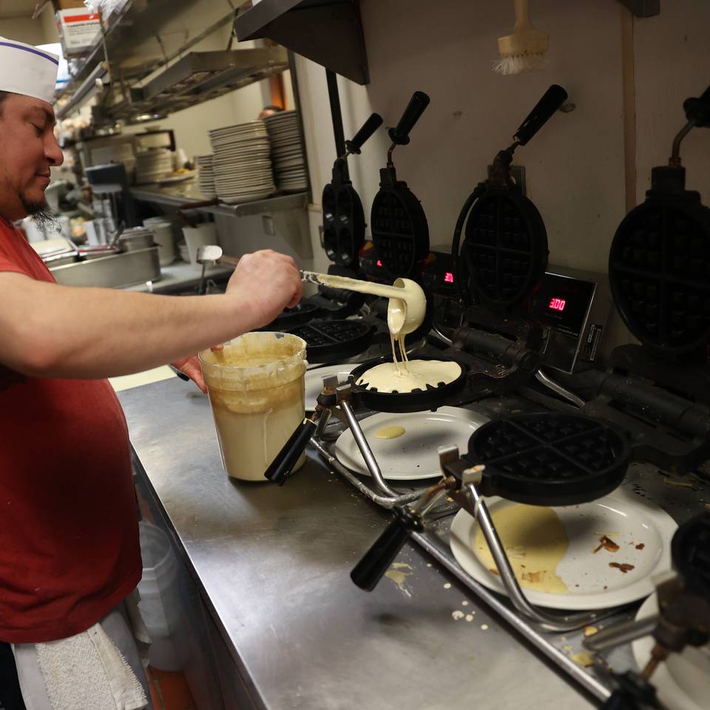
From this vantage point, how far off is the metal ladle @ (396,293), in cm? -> It's 133.9cm away.
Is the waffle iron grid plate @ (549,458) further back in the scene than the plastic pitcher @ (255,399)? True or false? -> False.
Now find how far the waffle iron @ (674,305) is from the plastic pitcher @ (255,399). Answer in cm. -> Looks like 53.8cm.
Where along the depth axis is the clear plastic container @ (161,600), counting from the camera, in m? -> The camera is 1.739m from the clear plastic container @ (161,600).
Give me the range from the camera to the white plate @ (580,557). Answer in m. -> I'd say 0.973m.
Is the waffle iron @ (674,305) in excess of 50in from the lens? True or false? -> False.
